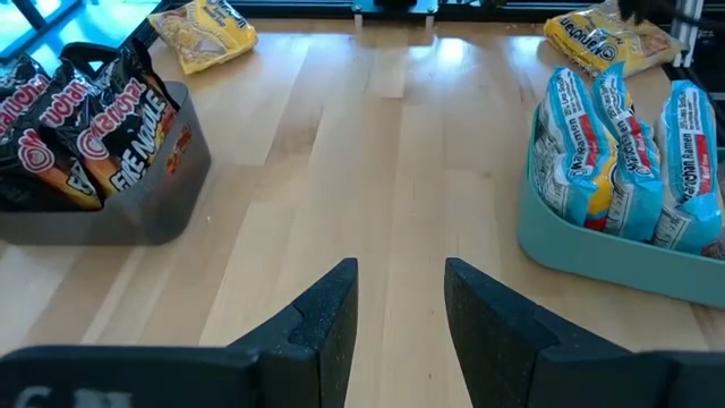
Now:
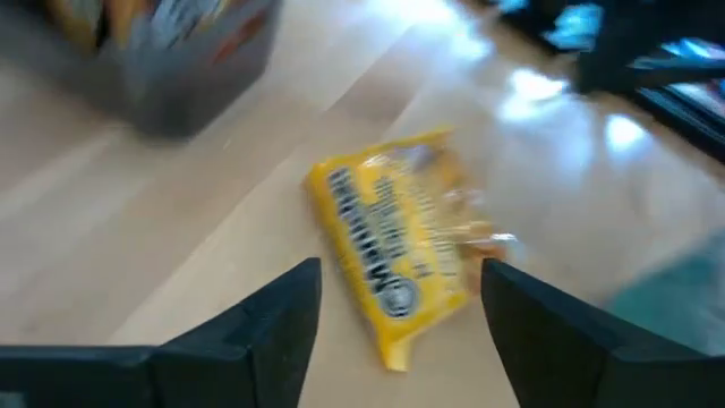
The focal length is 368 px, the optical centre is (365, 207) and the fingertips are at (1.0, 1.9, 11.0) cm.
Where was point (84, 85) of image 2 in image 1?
[105, 231]
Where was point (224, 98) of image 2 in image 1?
[193, 191]
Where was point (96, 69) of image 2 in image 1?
[107, 217]
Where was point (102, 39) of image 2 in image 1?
[102, 199]
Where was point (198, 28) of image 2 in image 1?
[151, 158]
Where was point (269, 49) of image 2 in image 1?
[205, 144]
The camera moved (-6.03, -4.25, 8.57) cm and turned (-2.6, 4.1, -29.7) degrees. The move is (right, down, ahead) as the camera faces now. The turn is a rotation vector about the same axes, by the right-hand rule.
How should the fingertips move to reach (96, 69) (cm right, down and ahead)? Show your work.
Same point in image 1: (107, 217)
Lens distortion: small, but the point shifts too little to triangulate reliably
Estimated depth ≈ 18.7 cm
Right of the camera ≈ -13.9 cm
Down from the camera ≈ -7.1 cm
From the fingertips = (right, down, depth) - fingertips = (-13.9, -7.1, 18.7) - (1.0, 1.9, 11.0) = (-14.9, -9.0, 7.7) cm
Between the fingers? no
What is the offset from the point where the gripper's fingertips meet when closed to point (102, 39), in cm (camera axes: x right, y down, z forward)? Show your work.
Same point in image 1: (102, 199)
Lens distortion: small
Without the rotation = (102, 199) rotated by (2.6, -4.1, 29.7) degrees = (104, 37)
Disparity in x = 104 - 102 = 2 px, too small to triangulate
Estimated depth ≈ 17.8 cm
Right of the camera ≈ -12.9 cm
Down from the camera ≈ -8.3 cm
From the fingertips = (right, down, depth) - fingertips = (-12.9, -8.3, 17.8) - (1.0, 1.9, 11.0) = (-13.9, -10.2, 6.8) cm
Between the fingers? no
